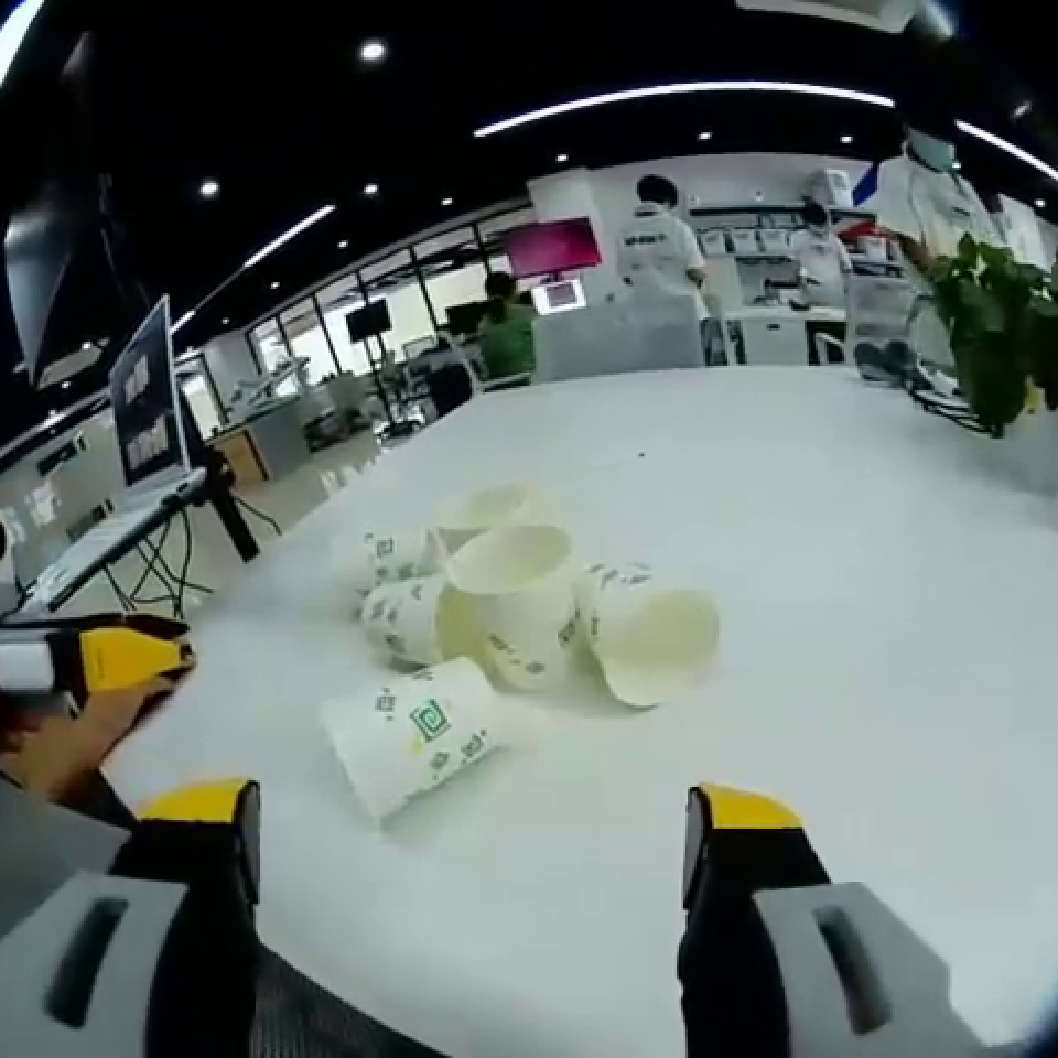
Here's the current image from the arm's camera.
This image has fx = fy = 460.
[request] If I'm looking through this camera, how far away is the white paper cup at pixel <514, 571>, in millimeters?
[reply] around 281 millimeters
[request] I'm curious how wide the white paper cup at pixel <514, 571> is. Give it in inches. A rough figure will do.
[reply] around 2 inches
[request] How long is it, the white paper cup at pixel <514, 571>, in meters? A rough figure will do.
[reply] around 0.10 meters
